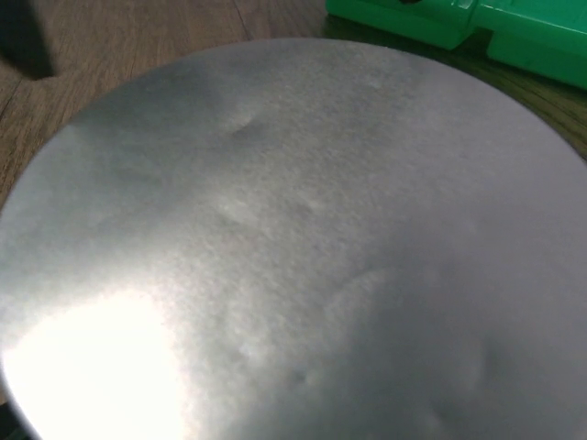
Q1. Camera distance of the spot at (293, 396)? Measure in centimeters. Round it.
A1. about 3 centimeters

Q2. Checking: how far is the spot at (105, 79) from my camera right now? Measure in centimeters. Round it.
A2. about 20 centimeters

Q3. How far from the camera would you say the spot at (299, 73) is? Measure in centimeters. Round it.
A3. about 7 centimeters

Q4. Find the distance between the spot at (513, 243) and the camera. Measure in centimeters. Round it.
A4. about 4 centimeters

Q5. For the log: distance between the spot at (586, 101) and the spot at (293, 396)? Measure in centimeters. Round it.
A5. about 24 centimeters

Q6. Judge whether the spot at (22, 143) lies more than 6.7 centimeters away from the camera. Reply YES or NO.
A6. YES

